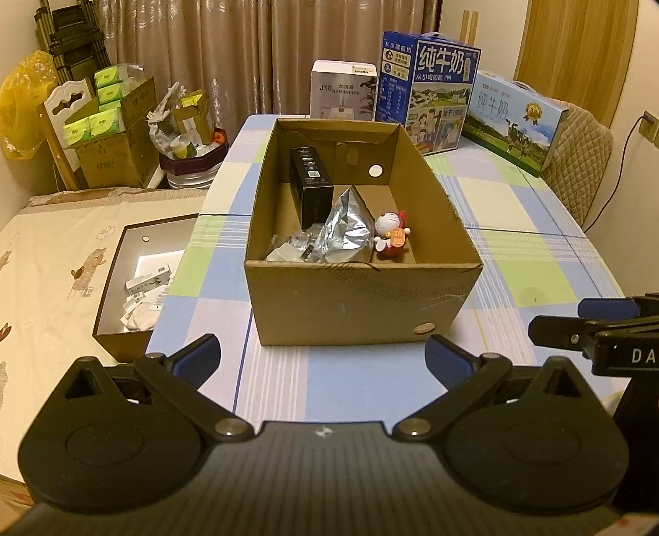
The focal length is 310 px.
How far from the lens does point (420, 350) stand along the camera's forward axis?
1.134 feet

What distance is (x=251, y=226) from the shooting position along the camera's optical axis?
277 millimetres

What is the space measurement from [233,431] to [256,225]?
264mm

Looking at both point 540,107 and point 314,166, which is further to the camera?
point 540,107

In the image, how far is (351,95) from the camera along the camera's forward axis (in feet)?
1.88

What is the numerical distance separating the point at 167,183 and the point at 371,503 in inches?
55.54

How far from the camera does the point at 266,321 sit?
0.984 feet

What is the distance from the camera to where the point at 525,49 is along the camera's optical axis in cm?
60.2

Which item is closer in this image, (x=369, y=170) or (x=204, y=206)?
(x=204, y=206)

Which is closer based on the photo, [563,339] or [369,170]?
[563,339]

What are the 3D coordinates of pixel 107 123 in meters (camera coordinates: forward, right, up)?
(0.807, -0.783, 0.504)

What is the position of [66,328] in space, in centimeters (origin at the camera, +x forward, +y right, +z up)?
(59.9, -69.4, -16.5)

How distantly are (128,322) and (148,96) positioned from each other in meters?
1.01

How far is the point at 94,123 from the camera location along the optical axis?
0.79 meters

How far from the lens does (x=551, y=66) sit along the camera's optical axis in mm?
619

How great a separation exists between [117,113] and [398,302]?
1.11m

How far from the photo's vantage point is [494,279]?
43.1 cm

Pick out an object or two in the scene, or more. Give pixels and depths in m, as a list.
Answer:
- open cardboard box [361,302]: 0.284 m
- silver foil pouch [345,230]: 0.399 m
- black carton [311,184]: 0.422 m
- small cat figurine [393,237]: 0.423 m
